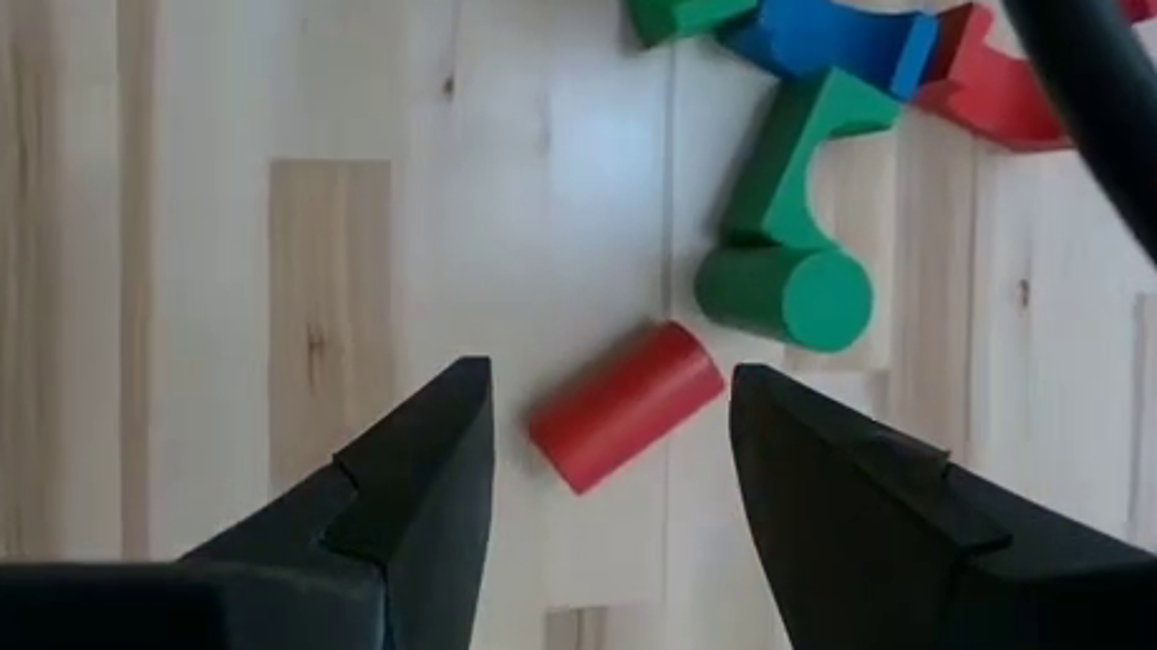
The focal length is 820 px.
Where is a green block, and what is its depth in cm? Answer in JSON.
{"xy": [828, 107], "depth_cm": 26.2}
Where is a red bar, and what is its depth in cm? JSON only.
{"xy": [606, 421], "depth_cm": 25.3}
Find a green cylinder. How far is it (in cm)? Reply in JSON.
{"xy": [790, 296], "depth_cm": 22.7}
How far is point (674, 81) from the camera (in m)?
0.280
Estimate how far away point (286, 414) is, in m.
0.256
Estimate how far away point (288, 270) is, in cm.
25.5
